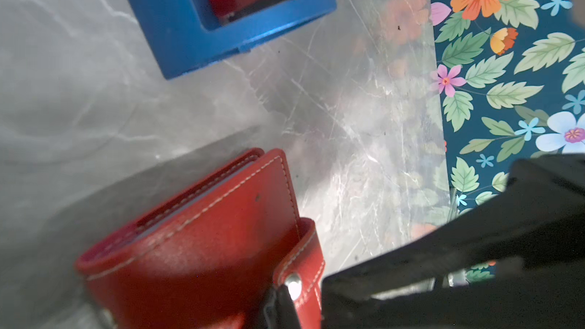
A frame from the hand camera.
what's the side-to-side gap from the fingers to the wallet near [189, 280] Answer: Close to 1.0 inches left.
